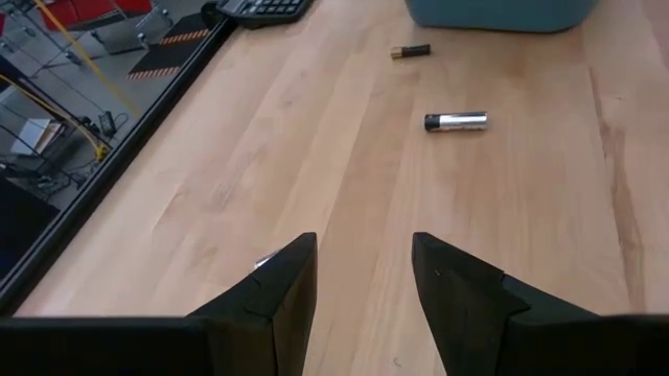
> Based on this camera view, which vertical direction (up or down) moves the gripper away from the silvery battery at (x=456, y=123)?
Down.
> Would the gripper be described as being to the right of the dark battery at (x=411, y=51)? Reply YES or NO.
NO.
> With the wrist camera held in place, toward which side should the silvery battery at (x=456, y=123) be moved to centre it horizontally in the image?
Left.
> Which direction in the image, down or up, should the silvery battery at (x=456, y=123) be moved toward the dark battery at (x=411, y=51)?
Up.
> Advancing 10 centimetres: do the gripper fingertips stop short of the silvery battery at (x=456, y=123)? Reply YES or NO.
YES.
